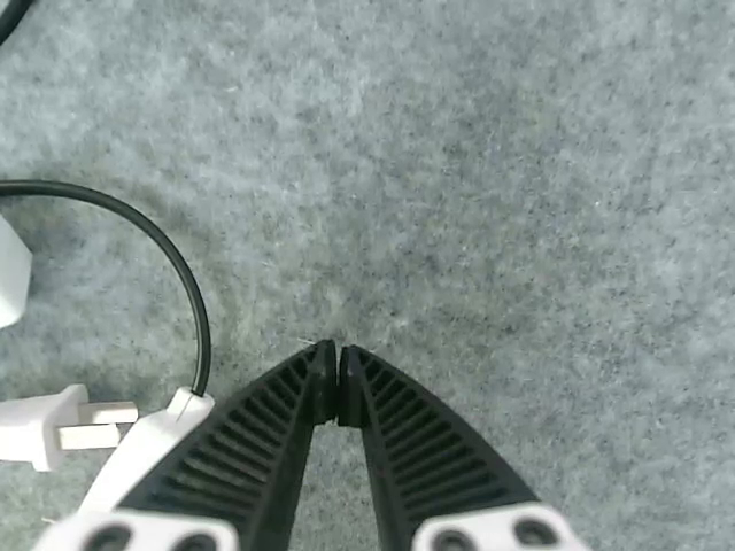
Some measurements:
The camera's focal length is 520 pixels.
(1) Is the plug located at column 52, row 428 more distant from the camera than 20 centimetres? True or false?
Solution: false
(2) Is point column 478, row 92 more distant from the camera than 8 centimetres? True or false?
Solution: true
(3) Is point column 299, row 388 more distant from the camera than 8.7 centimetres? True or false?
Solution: true
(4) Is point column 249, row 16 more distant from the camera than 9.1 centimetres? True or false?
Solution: true
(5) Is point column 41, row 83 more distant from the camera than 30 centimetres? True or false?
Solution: false
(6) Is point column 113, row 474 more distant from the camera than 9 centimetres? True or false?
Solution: true
